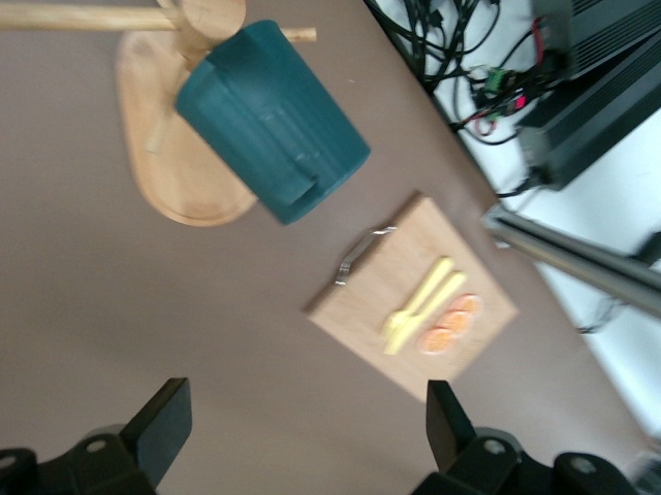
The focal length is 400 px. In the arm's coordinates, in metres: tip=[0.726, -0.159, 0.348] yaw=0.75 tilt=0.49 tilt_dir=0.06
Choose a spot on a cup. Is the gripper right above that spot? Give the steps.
Cup: pixel (271, 120)
Where the gripper would land: (210, 203)
Gap right in the image ≈ 0.015 m
Gap up in the image ≈ 0.105 m
Image right, in the arm's axes = (cos(yaw), sin(yaw)) = (cos(0.75), sin(0.75)) = (0.732, 0.682)
Image up, in the arm's axes = (-sin(yaw), cos(yaw)) = (-0.682, 0.732)
Move = gap right × image right + gap up × image up = 0.015 × (0.732, 0.682) + 0.105 × (-0.682, 0.732) = (-0.061, 0.087) m
Goal = tip + move = (0.726, -0.159) + (-0.061, 0.087) = (0.665, -0.072) m
Distance to move = √((-0.061)² + 0.087²) = 0.106 m
Lined up (within 0.02 m)? 0.106 ≥ 0.02, so no
